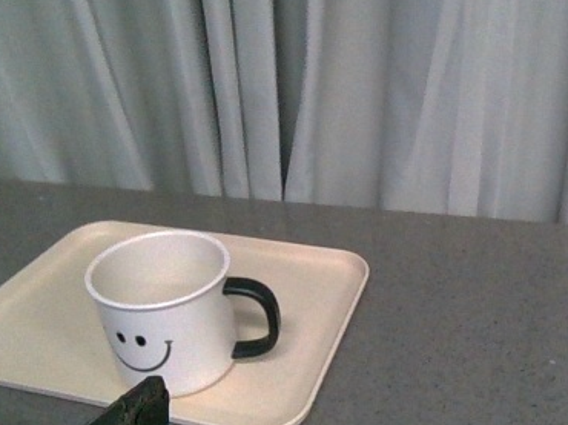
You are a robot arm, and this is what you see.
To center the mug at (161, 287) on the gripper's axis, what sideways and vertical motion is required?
17.1 cm to the left, 18.5 cm down
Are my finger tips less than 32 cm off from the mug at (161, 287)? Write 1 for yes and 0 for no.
0
